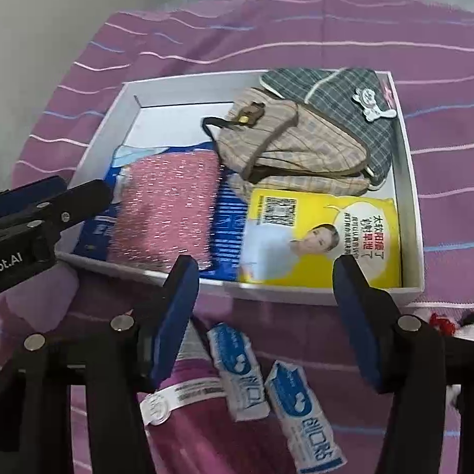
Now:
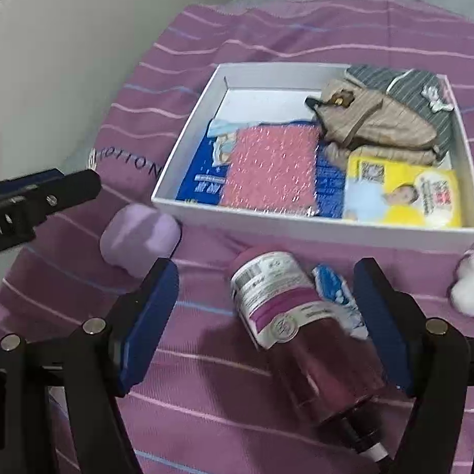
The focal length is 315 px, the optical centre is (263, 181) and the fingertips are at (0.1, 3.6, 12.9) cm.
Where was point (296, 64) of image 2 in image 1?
[210, 74]
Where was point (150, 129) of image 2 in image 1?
[58, 162]
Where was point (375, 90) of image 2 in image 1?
[289, 101]
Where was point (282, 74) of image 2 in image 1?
[197, 86]
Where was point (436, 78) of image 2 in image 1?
[374, 77]
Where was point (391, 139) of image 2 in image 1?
[304, 166]
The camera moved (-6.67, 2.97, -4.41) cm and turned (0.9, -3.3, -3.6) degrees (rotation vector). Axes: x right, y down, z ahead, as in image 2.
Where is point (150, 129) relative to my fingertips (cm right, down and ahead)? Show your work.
Match in image 1: (58, 162)
Lens distortion: too large to triangulate
Depth by eye ≈ 32.9 cm
Right of the camera ≈ -12.5 cm
Down from the camera ≈ -5.7 cm
Offset = (right, down, depth) − fingertips = (-12.5, -5.7, 32.9) − (0.1, 3.6, 12.9) = (-12.6, -9.3, 20.0) cm
Would closing now pinch that exact spot? no
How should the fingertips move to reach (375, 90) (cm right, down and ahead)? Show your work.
Match in image 1: (289, 101)
Lens distortion: too large to triangulate
Depth by eye ≈ 26.8 cm
Right of the camera ≈ 10.2 cm
Down from the camera ≈ -8.3 cm
Offset = (right, down, depth) − fingertips = (10.2, -8.3, 26.8) − (0.1, 3.6, 12.9) = (10.1, -11.9, 13.9) cm
Would closing now pinch that exact spot? no
